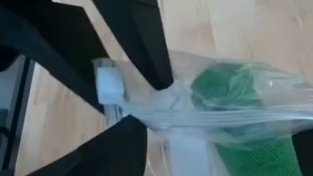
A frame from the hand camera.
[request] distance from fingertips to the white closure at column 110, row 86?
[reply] 44 millimeters.
